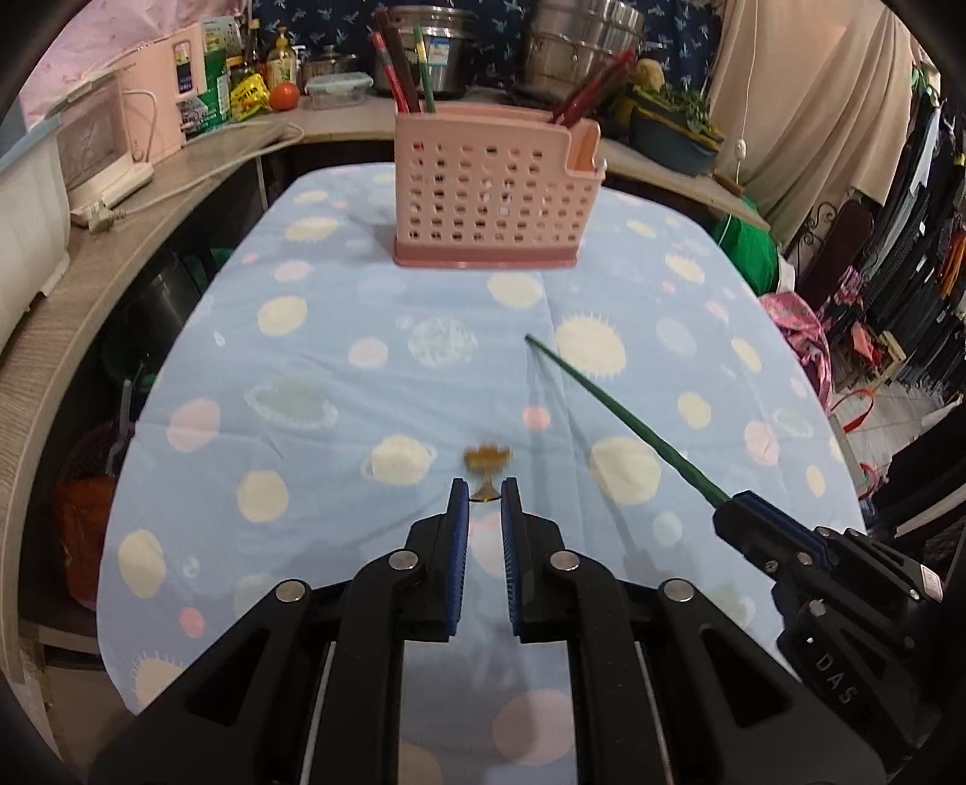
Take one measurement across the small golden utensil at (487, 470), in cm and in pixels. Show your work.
Actual span: about 3.7 cm
Edge pixels: (487, 444), (487, 502)
Span in pixels = 502 - 444 = 58 px
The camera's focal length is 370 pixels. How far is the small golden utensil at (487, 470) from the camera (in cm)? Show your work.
Depth = focal length * actual span / span in pixels = 370 * 3.7 / 58 = 23.6 cm
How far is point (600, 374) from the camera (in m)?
0.282
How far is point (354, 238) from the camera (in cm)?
35.2
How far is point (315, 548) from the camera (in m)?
0.179
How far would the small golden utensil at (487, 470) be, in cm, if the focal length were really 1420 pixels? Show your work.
Depth = focal length * actual span / span in pixels = 1420 * 3.7 / 58 = 90.6 cm
